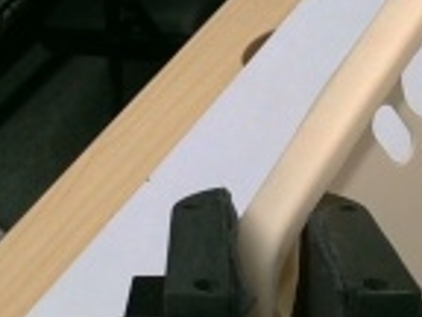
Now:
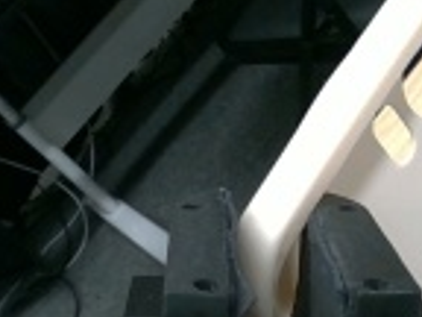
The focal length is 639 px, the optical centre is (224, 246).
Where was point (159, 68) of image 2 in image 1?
[0, 44]
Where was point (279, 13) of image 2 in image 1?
[93, 3]
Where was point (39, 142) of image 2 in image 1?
out of view
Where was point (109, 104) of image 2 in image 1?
out of view
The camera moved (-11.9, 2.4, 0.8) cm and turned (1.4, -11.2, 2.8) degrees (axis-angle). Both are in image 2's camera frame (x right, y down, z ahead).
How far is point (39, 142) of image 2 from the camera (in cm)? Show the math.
In image 1: out of view, so can't triangulate
Estimated depth ≈ 156.0 cm
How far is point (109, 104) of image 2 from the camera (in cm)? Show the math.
In image 1: out of view, so can't triangulate
Estimated depth ≈ 214.5 cm
